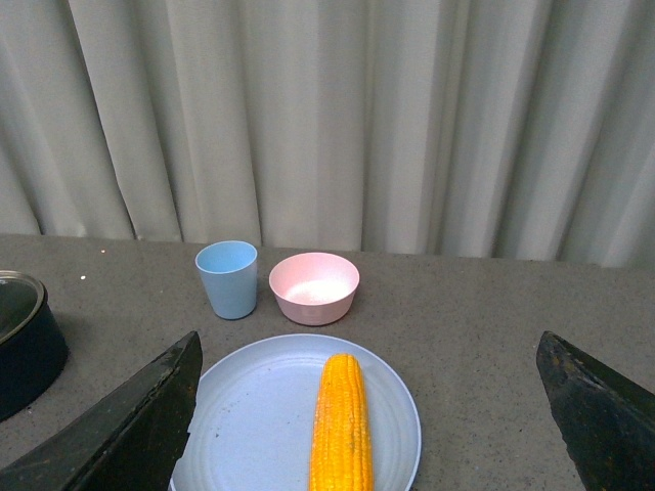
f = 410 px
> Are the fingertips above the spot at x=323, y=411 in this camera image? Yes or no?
yes
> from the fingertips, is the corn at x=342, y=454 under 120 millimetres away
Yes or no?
no
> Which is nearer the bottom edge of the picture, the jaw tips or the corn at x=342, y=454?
the corn at x=342, y=454
